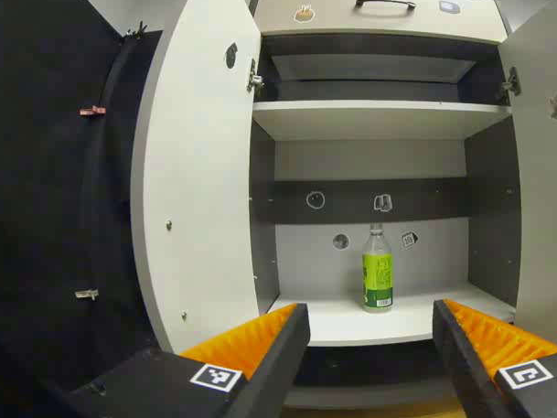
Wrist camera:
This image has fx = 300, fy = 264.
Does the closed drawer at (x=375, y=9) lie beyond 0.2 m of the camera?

yes

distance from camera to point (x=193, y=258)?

0.30 m

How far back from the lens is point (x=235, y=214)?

0.42 m

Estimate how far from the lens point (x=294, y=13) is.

0.45 m

